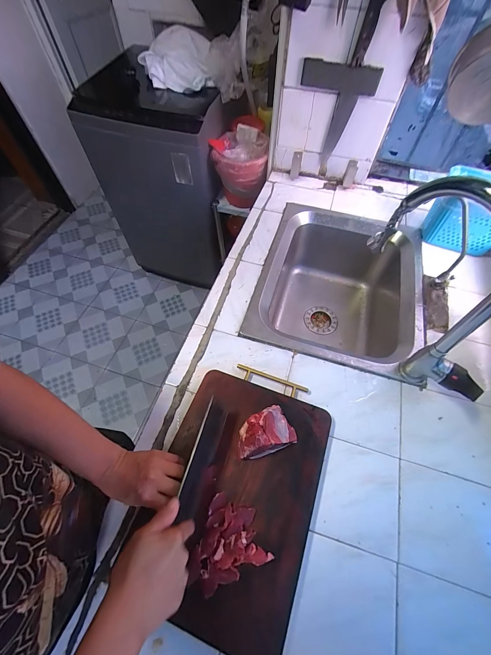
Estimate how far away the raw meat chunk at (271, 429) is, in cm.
45.9
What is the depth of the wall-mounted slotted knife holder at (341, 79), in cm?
69.8
